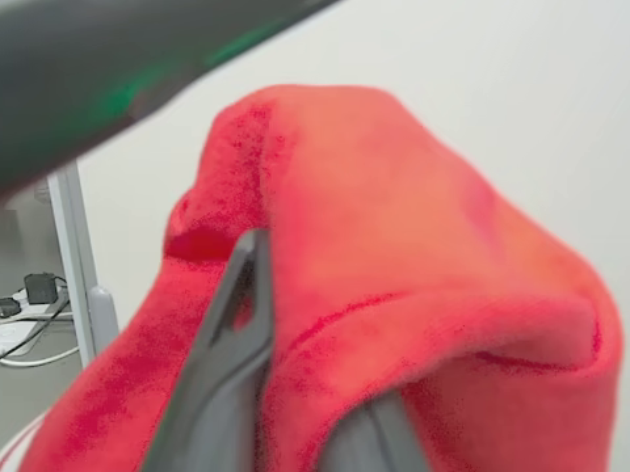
Point (x=40, y=336) or point (x=437, y=63), which one's closer?

Point (x=437, y=63)

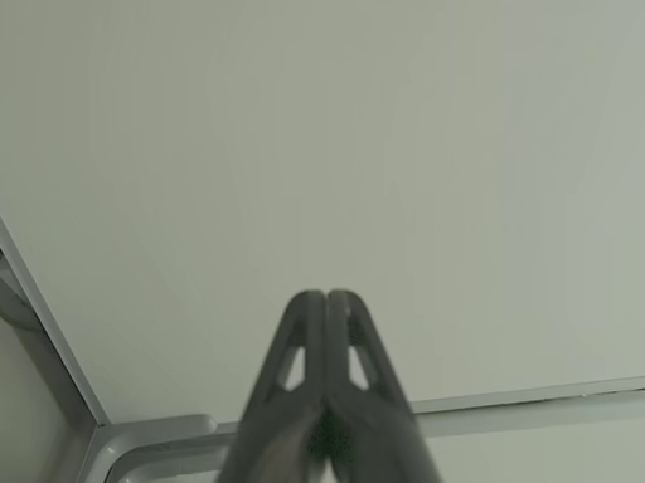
Point (x=465, y=24) or point (x=182, y=423), which one's closer?

Point (x=465, y=24)

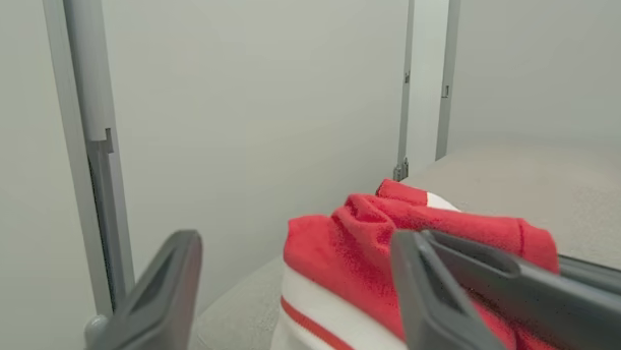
Point (x=280, y=37) or point (x=509, y=113), which one's closer?

Point (x=280, y=37)

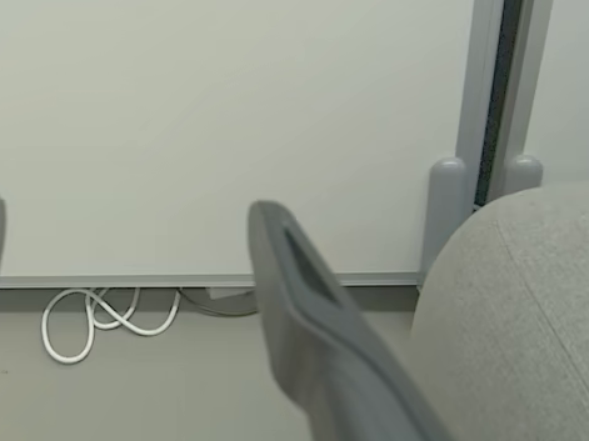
Point (x=108, y=432) or point (x=254, y=356), which one's closer?

Point (x=108, y=432)

